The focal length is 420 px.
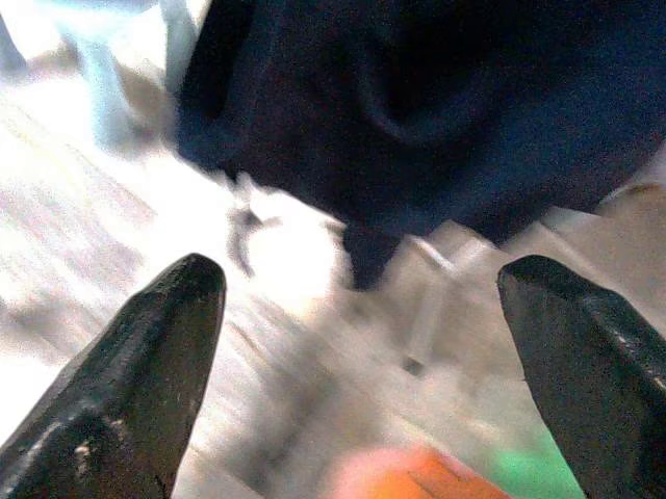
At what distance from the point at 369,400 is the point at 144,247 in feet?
1.782

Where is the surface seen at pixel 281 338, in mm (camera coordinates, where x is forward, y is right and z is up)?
(848, -107, -187)

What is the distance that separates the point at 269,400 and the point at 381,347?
0.864 ft

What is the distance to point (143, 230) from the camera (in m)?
0.828

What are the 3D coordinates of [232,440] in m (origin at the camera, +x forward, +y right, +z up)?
(0.764, -0.185, -0.353)

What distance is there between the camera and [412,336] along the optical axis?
95.4 centimetres

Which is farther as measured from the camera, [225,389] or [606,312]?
[225,389]

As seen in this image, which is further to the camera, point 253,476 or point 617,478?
point 253,476

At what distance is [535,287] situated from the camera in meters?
0.087

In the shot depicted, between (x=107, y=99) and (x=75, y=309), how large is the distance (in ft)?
1.324

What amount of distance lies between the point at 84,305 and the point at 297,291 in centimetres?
39.3

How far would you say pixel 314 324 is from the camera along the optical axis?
0.883 meters

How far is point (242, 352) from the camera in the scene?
2.671 feet

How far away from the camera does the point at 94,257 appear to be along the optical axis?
77.8 centimetres

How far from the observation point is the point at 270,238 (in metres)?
0.919

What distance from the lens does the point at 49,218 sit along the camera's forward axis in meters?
0.777

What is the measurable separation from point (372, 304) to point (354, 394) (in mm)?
200

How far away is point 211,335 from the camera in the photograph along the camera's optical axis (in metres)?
0.093

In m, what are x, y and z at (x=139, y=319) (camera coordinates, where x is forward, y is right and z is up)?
(0.067, -0.031, -0.012)

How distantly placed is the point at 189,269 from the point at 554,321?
71 millimetres

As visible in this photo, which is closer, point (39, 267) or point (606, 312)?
point (606, 312)
